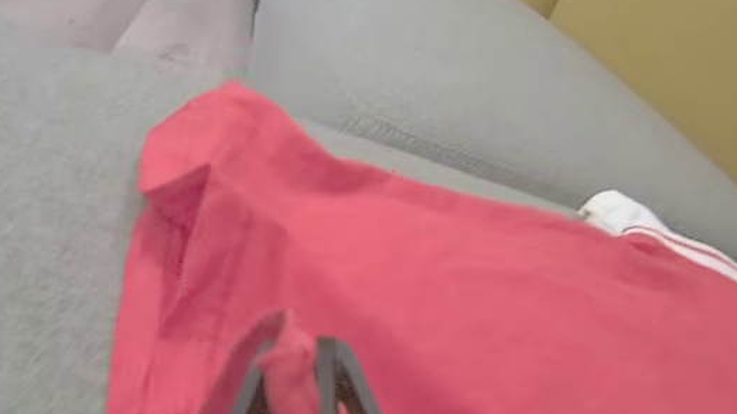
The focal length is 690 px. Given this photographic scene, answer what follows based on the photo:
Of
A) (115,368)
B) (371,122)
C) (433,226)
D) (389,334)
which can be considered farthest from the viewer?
(371,122)

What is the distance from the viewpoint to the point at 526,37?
1.028m

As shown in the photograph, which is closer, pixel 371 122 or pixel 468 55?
pixel 371 122

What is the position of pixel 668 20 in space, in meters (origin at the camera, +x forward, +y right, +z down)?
(1.242, 0.492, -0.304)

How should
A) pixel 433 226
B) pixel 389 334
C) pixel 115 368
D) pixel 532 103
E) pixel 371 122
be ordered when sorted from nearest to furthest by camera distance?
pixel 115 368 → pixel 389 334 → pixel 433 226 → pixel 371 122 → pixel 532 103

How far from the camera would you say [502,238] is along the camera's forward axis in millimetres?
332

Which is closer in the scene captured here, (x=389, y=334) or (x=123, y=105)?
(x=389, y=334)

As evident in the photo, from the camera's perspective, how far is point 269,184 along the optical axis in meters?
0.281

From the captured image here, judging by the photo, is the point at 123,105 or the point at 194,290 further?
the point at 123,105

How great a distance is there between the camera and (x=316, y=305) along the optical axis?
209 mm

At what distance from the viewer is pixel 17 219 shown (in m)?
0.208

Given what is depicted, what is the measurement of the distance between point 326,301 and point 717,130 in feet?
3.144

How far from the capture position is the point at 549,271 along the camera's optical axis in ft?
1.026

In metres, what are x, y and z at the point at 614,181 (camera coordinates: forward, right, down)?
(0.677, 0.227, -0.021)

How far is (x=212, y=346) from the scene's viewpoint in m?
0.185

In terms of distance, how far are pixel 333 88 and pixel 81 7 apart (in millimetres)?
1119

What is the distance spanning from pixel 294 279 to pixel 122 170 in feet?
0.303

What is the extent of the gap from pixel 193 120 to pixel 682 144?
2.505 ft

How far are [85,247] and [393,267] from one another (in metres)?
0.114

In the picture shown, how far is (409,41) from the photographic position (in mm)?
763

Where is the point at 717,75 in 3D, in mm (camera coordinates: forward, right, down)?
(1071, 498, -184)

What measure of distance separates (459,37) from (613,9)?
707 mm

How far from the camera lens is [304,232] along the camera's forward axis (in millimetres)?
266
